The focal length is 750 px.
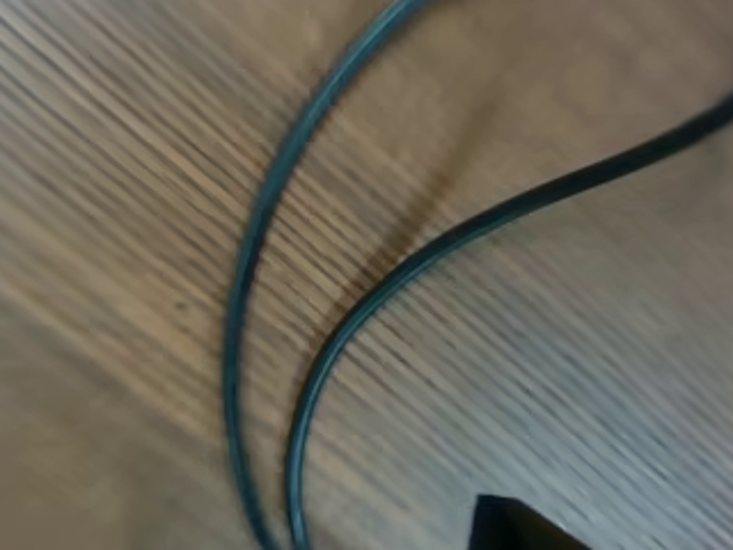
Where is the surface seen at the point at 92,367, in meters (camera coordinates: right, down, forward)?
(-0.050, 0.017, 0.131)

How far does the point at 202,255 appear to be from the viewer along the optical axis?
0.13 m

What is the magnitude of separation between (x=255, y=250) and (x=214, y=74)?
1.23 inches

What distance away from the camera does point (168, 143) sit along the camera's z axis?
12.4cm

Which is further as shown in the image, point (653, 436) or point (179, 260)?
point (653, 436)

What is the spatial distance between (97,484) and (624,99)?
0.389ft

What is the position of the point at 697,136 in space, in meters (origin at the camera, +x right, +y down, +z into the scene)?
(0.057, -0.024, 0.142)

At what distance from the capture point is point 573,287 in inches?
5.70

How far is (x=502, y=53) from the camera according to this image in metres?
0.13

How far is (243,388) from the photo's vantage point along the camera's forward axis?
0.452 feet

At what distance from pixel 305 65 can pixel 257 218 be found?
2.7 cm

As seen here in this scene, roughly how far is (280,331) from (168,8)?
6.0 cm

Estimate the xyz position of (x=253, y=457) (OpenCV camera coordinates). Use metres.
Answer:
(-0.022, 0.035, 0.142)

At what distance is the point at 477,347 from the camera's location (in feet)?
0.47

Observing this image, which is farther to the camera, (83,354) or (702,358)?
(702,358)

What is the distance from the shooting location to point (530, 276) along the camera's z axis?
0.468 ft

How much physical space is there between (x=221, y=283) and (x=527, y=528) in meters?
0.07

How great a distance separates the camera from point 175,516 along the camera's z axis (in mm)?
142

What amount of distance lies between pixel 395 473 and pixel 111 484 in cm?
5.5

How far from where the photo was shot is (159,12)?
118 millimetres

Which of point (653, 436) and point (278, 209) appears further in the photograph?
point (653, 436)
